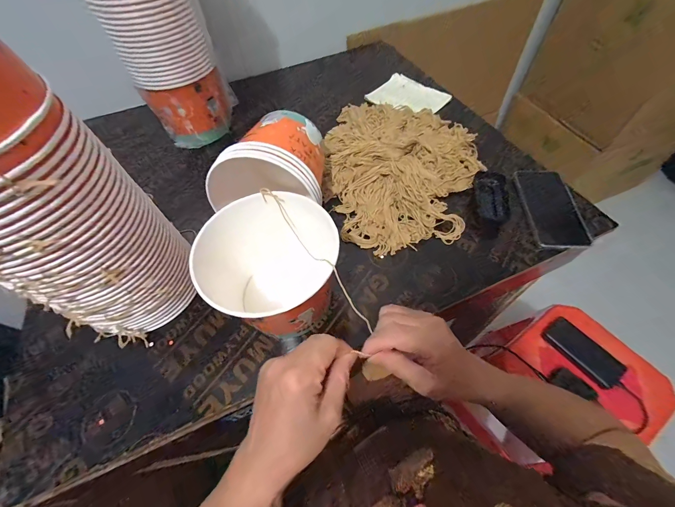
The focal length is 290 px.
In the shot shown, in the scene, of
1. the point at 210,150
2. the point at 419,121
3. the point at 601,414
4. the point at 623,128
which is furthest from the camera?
the point at 623,128

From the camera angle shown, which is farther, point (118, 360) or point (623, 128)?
point (623, 128)

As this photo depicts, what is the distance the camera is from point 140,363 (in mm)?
397

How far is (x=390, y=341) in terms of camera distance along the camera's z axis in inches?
10.28

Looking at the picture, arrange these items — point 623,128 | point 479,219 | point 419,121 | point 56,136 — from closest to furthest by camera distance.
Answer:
point 56,136, point 479,219, point 419,121, point 623,128

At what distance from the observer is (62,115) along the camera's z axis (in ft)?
0.866

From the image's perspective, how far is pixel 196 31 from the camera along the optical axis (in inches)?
19.61

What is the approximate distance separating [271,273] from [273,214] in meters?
0.078

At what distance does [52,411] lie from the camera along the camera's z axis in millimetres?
367

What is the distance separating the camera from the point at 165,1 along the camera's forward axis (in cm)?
45.1

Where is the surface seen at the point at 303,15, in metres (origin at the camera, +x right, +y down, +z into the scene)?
(-0.114, -0.794, 0.953)

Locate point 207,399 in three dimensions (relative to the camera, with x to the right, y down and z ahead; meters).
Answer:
(-0.166, 0.186, 0.364)

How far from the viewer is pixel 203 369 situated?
38.4 centimetres

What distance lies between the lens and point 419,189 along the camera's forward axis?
49.5 cm

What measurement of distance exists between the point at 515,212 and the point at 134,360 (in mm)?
631

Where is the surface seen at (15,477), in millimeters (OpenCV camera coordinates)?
(-366, 255, 325)

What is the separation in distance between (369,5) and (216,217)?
0.879 m

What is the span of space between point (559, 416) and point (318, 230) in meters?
0.333

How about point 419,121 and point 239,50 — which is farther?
point 239,50

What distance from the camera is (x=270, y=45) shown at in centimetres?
71.7

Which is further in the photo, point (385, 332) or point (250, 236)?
point (250, 236)

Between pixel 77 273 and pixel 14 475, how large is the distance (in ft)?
0.841

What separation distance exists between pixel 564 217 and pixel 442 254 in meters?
0.209
